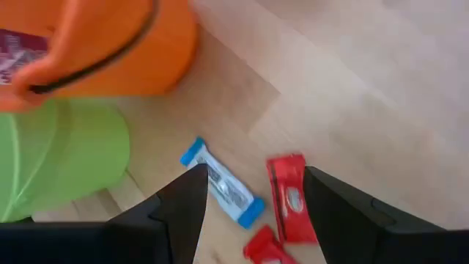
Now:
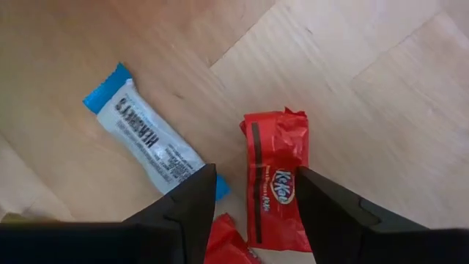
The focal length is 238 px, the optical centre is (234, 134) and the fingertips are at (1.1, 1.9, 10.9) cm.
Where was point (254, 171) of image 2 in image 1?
[276, 190]
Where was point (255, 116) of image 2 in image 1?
[273, 159]
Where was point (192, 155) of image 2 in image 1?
[241, 185]
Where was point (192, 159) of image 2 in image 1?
[242, 188]
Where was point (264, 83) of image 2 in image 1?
[280, 142]
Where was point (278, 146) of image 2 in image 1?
[288, 174]
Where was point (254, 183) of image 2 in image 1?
[277, 199]
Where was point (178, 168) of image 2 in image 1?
[233, 194]
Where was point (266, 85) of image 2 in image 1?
[282, 142]
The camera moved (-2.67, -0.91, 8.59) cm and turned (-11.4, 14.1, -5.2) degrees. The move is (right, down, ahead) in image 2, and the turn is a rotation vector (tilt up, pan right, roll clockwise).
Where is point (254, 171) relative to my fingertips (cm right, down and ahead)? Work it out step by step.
In image 1: (276, 190)
Lens distortion: small
With the camera's turn undone = (276, 190) rotated by (11.4, -14.1, 5.2) degrees = (214, 142)
Disparity in x = 214 - 254 = -40 px
Pixels from centre = 214 - 234 = -20 px
Depth = (focal length · move right - pixels from centre · move ahead) / disparity = (238 · (-2.67) - (-20) · 8.59) / (-40) = (-635.46 - (-171.8)) / (-40) = -463.66 / (-40) = 11.6 cm
Right of the camera = (x - centre x) · depth / focal length = (254 - 234) · 11.6 / 238 = 1.0 cm
Down from the camera = (y - centre y) · depth / focal length = (171 - 134) · 11.6 / 238 = 1.8 cm
From the fingertips = (right, down, depth) - fingertips = (1.0, 1.8, 11.6) - (1.1, 1.9, 10.9) = (-0.1, -0.1, 0.7) cm
If I closed now, would that point be between the fingertips? maybe
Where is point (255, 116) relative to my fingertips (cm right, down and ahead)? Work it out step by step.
In image 1: (273, 159)
Lens distortion: small
With the camera's turn undone = (273, 159) rotated by (11.4, -14.1, 5.2) degrees = (214, 112)
Disparity in x = 214 - 255 = -41 px
Pixels from centre = 214 - 234 = -20 px
Depth = (focal length · move right - pixels from centre · move ahead) / disparity = (238 · (-2.67) - (-20) · 8.59) / (-41) = (-635.46 - (-171.8)) / (-41) = -463.66 / (-41) = 11.3 cm
Right of the camera = (x - centre x) · depth / focal length = (255 - 234) · 11.3 / 238 = 1.0 cm
Down from the camera = (y - centre y) · depth / focal length = (116 - 134) · 11.3 / 238 = -0.9 cm
From the fingertips = (right, down, depth) - fingertips = (1.0, -0.9, 11.3) - (1.1, 1.9, 10.9) = (-0.1, -2.8, 0.4) cm
If I closed now, would that point be between the fingertips? no
